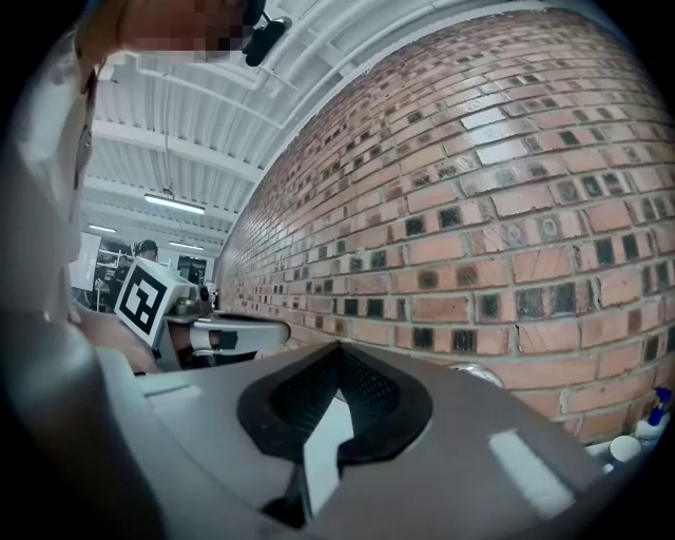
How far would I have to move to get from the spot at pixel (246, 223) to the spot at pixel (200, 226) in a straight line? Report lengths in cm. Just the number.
285.6
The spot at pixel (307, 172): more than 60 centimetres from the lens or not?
yep
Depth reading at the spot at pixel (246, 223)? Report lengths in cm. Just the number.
186.0
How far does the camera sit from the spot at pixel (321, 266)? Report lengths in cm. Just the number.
55.8
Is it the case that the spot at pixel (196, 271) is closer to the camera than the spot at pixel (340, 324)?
nope
